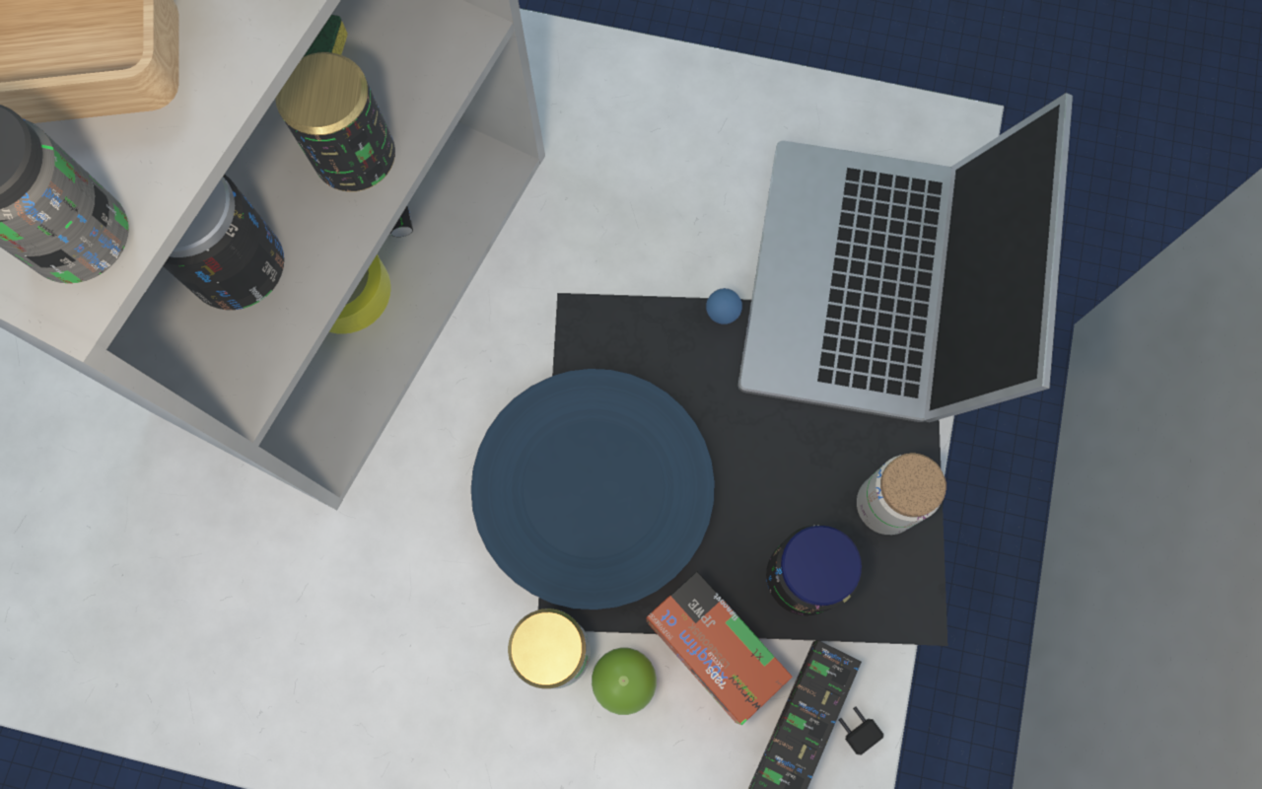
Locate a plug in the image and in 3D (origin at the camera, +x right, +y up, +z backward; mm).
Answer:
(863,734), at (234, -342, -1076)

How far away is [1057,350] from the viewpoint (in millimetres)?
1845

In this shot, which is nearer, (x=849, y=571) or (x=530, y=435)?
(x=849, y=571)

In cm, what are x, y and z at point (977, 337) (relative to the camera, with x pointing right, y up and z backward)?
(35.9, 5.9, -110.6)

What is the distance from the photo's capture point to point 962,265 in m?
1.17

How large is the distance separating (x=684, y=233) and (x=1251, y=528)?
2.267 ft

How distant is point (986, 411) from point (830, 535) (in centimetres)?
89.5

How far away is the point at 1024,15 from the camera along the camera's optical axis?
6.628ft

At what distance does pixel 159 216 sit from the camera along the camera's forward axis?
654 millimetres

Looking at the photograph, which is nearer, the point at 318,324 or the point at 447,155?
the point at 318,324

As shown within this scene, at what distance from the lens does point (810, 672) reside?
1.07 meters

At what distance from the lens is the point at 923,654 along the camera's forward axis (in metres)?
1.71

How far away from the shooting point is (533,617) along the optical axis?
101.5cm

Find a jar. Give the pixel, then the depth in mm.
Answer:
(813, 570), 1020 mm

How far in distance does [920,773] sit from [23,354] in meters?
1.38

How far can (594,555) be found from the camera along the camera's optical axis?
3.725ft

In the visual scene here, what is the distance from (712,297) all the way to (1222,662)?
26.31 inches

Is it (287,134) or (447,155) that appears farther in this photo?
(447,155)

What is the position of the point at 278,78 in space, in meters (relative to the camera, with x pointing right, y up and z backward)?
(-0.225, 0.202, -0.683)
